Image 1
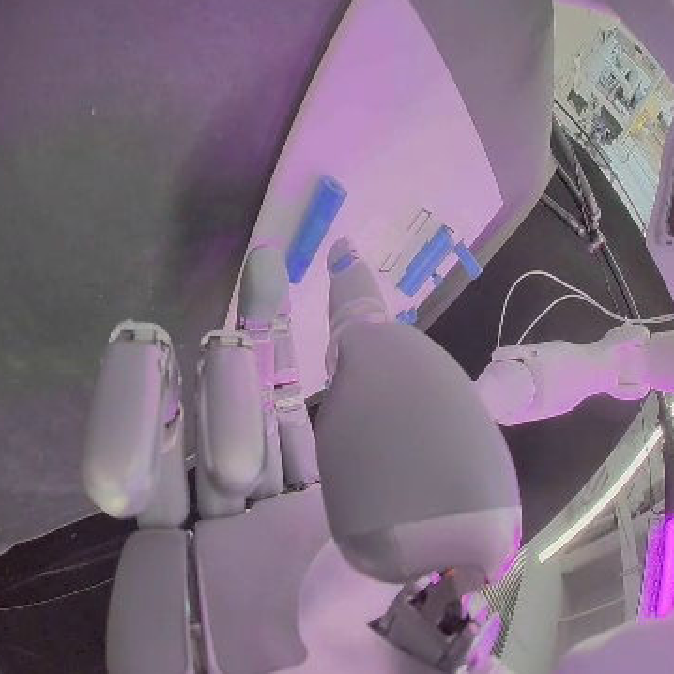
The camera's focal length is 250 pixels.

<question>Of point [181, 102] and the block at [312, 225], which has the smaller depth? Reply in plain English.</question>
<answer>Point [181, 102] is in front.</answer>
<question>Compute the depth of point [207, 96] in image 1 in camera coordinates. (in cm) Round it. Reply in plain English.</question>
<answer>It's roughly 6 centimetres from the lens.</answer>
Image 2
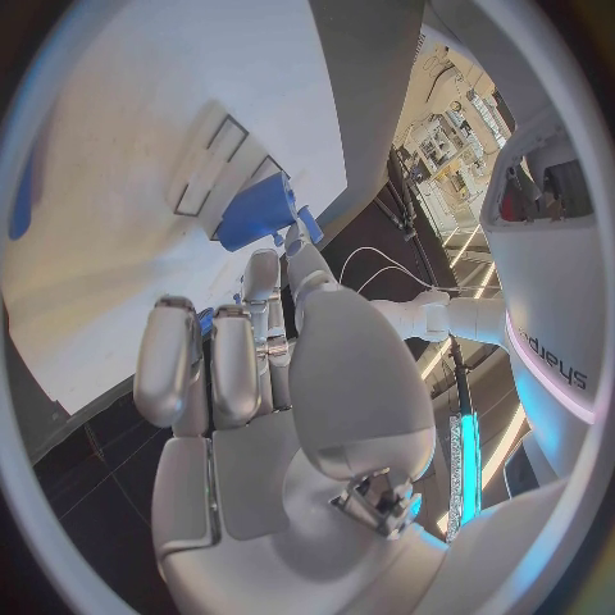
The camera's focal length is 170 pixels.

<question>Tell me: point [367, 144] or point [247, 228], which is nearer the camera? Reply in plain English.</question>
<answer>It looks like point [247, 228] is nearer.</answer>
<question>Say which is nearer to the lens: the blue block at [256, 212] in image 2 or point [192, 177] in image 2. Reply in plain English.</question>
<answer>Point [192, 177] in image 2 is closest.</answer>
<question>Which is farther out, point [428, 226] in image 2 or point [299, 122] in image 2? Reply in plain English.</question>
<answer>The more distant is point [428, 226] in image 2.</answer>
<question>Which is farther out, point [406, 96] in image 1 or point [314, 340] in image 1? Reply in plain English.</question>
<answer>point [314, 340] in image 1</answer>
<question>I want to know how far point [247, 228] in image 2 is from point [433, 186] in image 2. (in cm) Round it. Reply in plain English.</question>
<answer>It's about 376 centimetres.</answer>
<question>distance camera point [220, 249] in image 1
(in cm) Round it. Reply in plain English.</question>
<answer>It's about 11 centimetres away.</answer>
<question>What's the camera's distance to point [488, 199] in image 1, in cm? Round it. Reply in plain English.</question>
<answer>Somewhere near 27 centimetres.</answer>
